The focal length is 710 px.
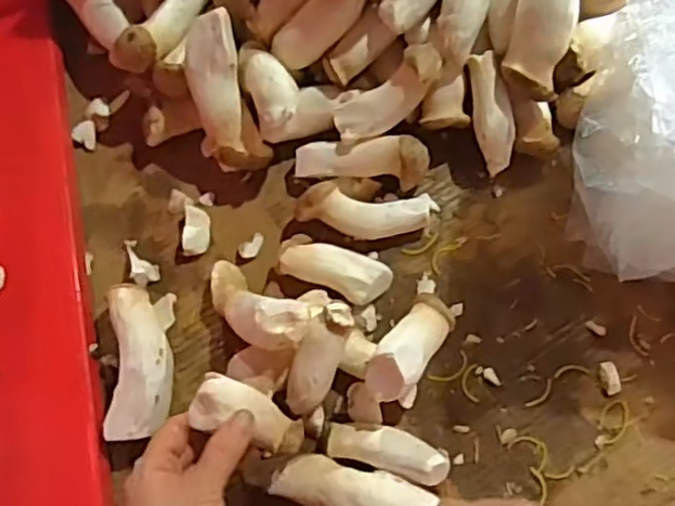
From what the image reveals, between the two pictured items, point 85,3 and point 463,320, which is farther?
point 85,3

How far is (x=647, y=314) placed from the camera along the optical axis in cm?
51.6

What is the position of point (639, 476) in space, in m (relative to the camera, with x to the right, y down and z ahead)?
(0.212, 0.157, 0.476)

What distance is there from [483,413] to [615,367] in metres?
0.104

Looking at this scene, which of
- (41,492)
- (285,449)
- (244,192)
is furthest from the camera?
(244,192)

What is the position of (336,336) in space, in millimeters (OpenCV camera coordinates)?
(0, 58, 490)

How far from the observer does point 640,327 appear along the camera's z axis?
0.513 m

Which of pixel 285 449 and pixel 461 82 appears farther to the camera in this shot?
pixel 461 82

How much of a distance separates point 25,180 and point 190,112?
0.138m

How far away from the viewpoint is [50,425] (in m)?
0.529

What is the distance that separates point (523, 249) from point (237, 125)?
0.244 meters

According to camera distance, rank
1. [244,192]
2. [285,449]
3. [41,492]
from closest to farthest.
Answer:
[285,449]
[41,492]
[244,192]

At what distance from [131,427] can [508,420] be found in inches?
10.45

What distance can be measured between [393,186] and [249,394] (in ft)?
0.693

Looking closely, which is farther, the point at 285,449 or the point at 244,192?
the point at 244,192

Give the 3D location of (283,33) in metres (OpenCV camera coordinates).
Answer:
(-0.040, -0.169, 0.553)

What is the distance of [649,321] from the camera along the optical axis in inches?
20.26

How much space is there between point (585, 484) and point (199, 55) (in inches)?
16.52

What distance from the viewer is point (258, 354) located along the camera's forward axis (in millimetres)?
504

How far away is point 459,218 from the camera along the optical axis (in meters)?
0.562

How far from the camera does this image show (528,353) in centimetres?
51.9

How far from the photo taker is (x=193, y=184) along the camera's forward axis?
594 mm

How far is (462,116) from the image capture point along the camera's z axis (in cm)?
56.1
